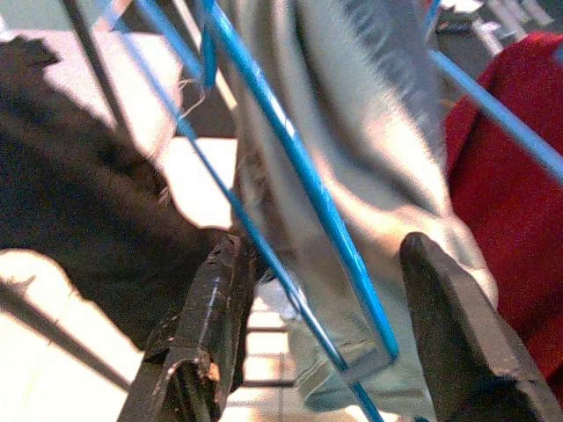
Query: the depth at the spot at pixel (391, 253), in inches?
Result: Depth: 4.3 inches.
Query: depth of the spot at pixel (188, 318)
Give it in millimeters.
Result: The depth is 71 millimeters.
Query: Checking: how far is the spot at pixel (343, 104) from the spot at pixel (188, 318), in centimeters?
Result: I'd say 7.6 centimeters.
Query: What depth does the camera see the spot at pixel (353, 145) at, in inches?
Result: 4.5 inches from the camera.
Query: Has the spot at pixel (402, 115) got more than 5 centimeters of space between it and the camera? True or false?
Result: True.
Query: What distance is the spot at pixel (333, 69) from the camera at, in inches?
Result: Approximately 4.2 inches.
